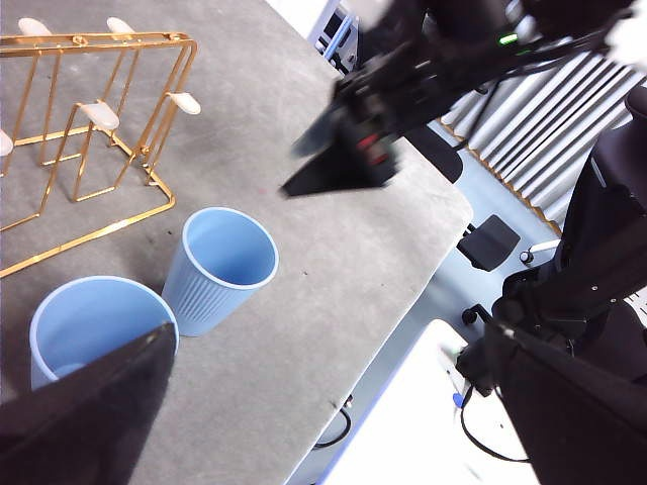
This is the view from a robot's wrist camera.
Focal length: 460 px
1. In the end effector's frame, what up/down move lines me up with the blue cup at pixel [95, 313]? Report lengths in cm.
down: 8.5
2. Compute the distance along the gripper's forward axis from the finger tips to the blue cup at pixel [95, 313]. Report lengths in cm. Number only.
16.5
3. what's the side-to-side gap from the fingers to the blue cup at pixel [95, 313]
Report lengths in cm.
left: 16.2
